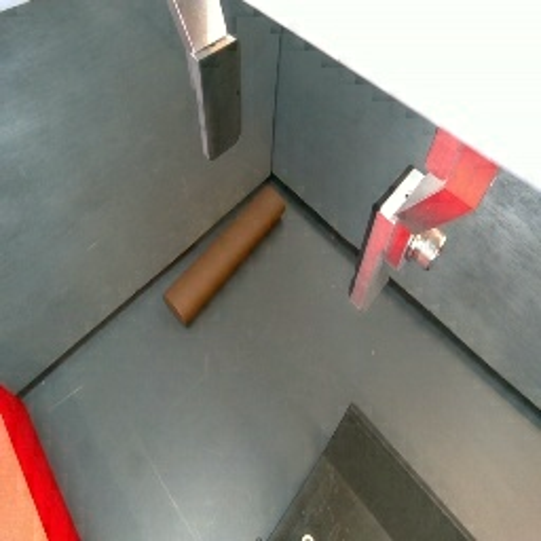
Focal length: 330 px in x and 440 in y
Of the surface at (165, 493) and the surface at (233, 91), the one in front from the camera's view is the surface at (233, 91).
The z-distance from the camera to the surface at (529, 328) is 27.9 centimeters.
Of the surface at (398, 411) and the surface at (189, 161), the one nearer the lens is the surface at (398, 411).
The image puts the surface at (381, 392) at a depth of 29.2 centimeters.
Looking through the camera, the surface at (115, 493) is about 25.4 centimeters away.
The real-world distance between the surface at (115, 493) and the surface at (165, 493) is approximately 3.9 centimeters.
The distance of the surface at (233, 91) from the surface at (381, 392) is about 23.7 centimeters.
